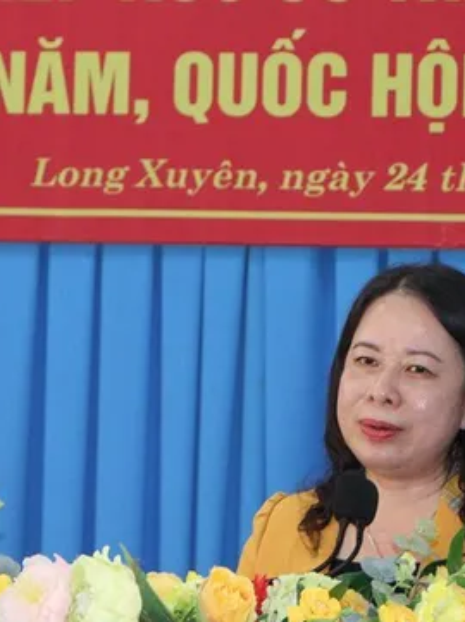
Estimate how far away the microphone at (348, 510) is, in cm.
324.2
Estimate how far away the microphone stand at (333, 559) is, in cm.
326.3
